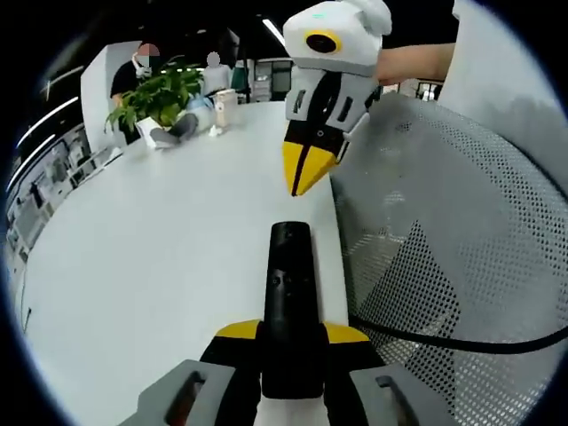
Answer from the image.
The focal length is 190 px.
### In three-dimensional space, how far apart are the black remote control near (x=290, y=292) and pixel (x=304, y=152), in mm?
My estimate is 116 mm.

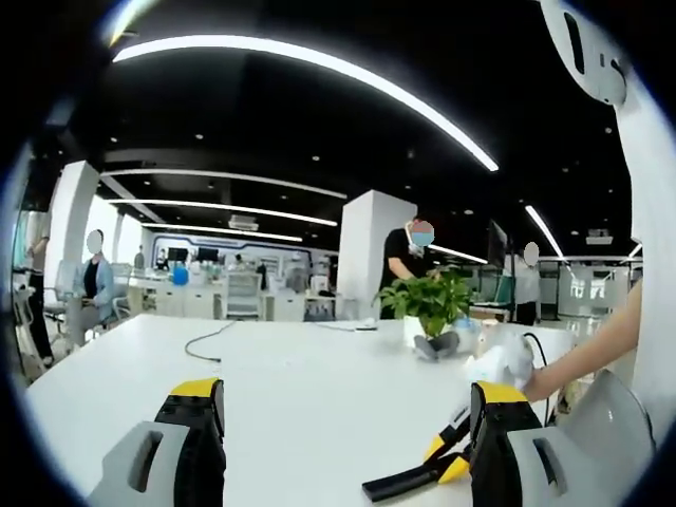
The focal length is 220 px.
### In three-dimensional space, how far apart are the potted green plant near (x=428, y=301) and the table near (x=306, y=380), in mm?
My estimate is 491 mm.

